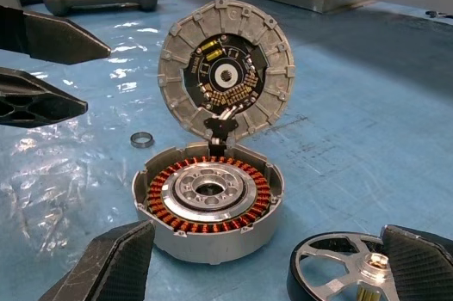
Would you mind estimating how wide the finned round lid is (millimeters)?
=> It's about 88mm across.
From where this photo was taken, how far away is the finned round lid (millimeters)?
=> The finned round lid sits about 227mm away.
